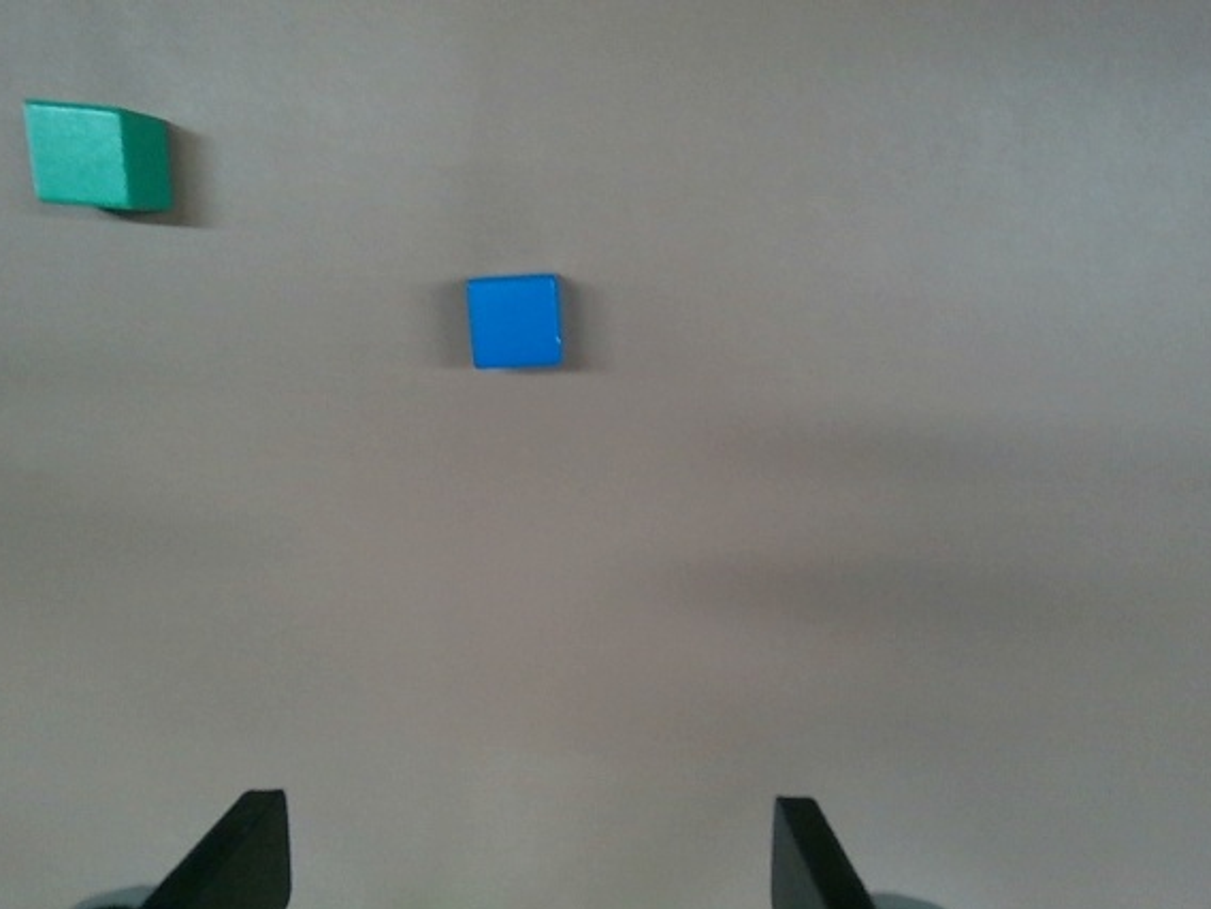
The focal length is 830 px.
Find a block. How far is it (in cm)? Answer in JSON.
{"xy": [103, 158], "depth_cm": 42.6}
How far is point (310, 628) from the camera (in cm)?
57.1
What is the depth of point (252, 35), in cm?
45.4
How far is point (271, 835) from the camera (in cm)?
14.4
